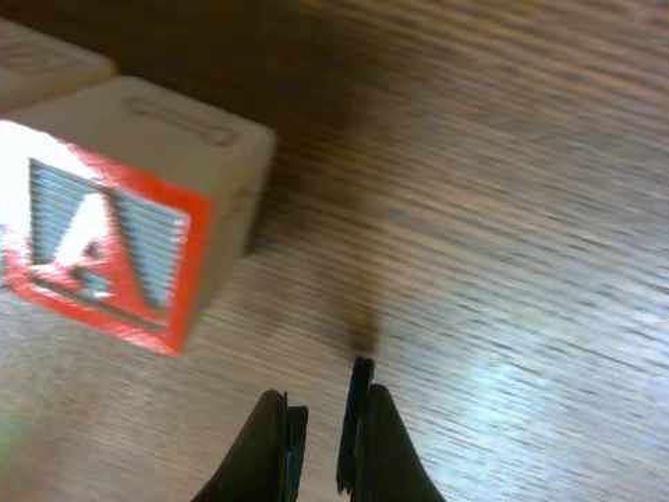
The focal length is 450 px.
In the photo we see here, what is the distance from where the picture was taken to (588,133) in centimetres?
7.3

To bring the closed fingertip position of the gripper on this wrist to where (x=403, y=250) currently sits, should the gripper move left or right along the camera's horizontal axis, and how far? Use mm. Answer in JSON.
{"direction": "right", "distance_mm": 21}

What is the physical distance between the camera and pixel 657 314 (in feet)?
0.285

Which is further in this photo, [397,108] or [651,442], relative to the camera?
[651,442]

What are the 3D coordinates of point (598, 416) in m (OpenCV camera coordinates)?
(0.056, 0.035, 0.101)

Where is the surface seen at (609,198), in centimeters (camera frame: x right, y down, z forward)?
(4.5, -0.9, 7.8)

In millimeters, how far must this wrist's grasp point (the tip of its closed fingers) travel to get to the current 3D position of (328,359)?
16

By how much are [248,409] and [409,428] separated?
4.1 centimetres

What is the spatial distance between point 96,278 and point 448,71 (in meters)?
0.061

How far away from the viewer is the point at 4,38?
0.225ft

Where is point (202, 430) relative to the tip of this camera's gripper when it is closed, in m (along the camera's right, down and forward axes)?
(-0.029, 0.016, 0.031)

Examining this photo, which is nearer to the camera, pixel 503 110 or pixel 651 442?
pixel 503 110

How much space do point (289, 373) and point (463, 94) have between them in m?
0.072

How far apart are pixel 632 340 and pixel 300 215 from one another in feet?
0.221

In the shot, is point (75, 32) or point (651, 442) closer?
point (75, 32)

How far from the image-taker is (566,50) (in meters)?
0.068

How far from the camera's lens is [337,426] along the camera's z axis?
0.240ft

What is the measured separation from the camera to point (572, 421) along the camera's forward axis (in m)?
0.103

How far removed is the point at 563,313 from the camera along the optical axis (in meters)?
0.090

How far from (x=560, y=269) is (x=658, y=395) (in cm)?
3.7

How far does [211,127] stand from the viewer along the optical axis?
71mm

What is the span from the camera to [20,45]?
0.225ft

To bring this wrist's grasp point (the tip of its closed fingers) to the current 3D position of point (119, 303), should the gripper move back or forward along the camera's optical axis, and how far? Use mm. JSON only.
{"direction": "back", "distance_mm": 29}

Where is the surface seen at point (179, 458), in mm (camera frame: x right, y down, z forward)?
(-48, 64, 135)
